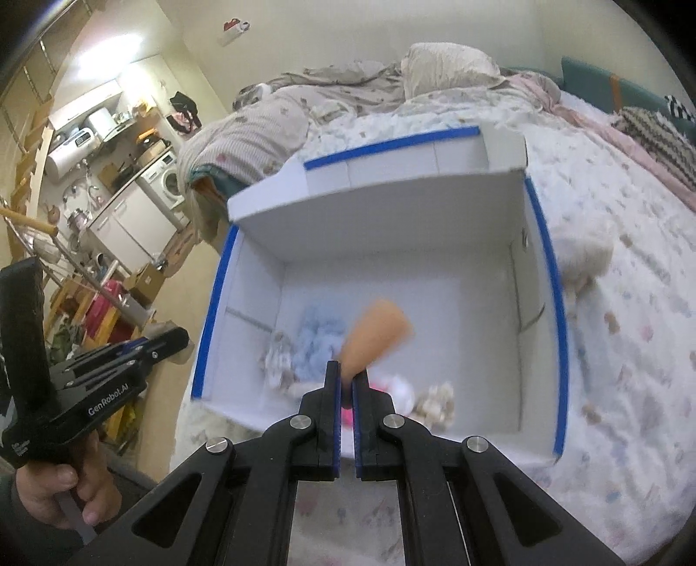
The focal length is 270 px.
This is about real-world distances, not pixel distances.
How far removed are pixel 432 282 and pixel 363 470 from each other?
0.27 meters

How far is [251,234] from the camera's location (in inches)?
13.25

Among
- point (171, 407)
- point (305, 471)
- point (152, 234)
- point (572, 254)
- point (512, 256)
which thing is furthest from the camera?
point (152, 234)

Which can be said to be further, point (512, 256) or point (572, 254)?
point (512, 256)

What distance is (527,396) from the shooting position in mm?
207

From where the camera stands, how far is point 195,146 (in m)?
0.71

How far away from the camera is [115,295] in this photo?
4.819 feet

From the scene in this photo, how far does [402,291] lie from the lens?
0.32 m

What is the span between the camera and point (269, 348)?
369mm

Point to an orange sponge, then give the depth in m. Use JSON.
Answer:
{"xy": [373, 335], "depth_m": 0.114}

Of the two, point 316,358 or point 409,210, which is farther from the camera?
point 316,358

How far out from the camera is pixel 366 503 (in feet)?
0.72

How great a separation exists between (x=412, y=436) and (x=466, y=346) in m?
0.22

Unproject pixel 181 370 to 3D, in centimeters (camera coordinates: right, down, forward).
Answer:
(-88.5, 36.9, 120.5)

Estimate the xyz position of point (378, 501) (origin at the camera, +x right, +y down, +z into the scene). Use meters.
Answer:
(0.033, 0.205, 0.217)

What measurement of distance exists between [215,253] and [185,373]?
91.8 centimetres

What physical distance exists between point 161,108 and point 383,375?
11.516 feet

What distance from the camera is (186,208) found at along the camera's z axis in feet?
2.96
